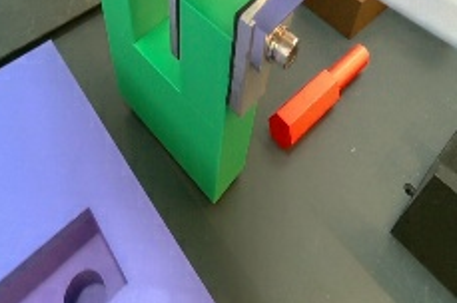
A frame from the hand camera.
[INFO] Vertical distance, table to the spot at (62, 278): 1.3 in.
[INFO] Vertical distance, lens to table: 7.1 in.
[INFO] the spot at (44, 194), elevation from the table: 2.1 in.
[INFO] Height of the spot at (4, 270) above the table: 2.1 in.
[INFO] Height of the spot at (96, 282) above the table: 0.8 in.
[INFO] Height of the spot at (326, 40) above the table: 0.0 in.
